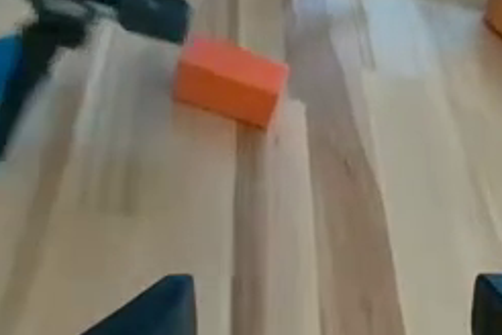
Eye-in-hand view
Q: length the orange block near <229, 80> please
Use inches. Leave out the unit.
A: 2.3
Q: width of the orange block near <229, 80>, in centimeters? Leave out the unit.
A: 3.9
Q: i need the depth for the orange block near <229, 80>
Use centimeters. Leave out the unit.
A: 37.5
